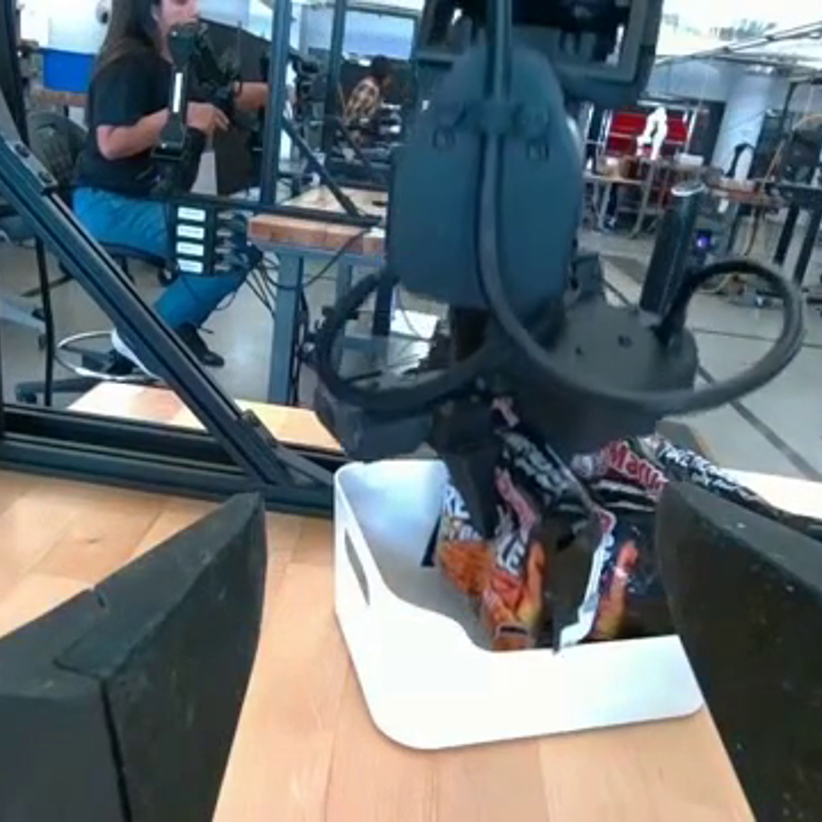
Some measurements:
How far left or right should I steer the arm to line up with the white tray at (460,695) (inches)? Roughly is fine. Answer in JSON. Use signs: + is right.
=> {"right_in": 1}
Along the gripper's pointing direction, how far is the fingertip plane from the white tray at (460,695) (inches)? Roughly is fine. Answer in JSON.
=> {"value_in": 6}
